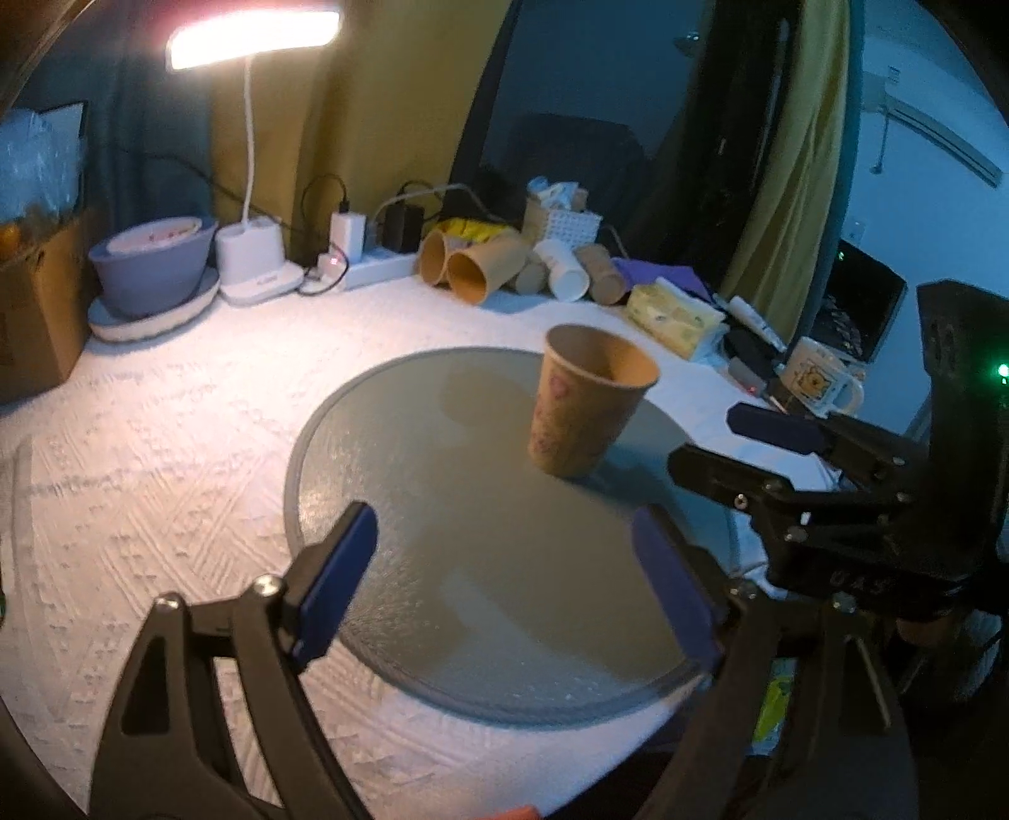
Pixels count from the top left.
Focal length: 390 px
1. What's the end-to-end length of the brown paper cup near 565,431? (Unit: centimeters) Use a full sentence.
In real life, the brown paper cup near 565,431 is about 9.5cm long.
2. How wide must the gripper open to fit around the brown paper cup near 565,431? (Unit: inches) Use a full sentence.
The true width of the brown paper cup near 565,431 is 2.2in.
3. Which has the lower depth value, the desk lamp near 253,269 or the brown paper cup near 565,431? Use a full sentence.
In this photo, of the desk lamp near 253,269 and the brown paper cup near 565,431, the one closer to the camera is the brown paper cup.
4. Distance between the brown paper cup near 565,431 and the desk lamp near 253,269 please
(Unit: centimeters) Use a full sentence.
The real-world distance between the brown paper cup near 565,431 and the desk lamp near 253,269 is approximately 39.7cm.
